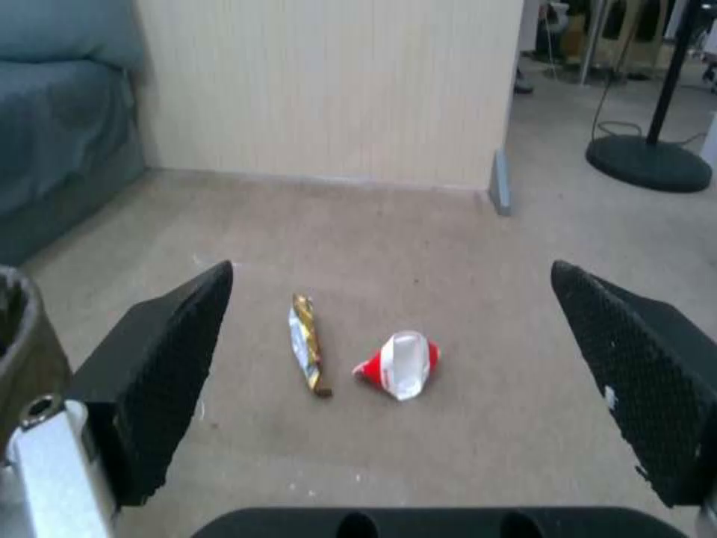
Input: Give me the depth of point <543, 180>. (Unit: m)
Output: 1.333 m.
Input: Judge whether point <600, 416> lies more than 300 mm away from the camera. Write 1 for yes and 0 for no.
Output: 1
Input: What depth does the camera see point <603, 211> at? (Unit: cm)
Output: 116.7 cm.
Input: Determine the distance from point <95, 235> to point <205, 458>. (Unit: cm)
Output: 74.1 cm.
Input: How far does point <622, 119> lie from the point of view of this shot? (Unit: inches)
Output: 78.9 in.
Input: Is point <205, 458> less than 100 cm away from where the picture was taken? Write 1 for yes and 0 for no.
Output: 1
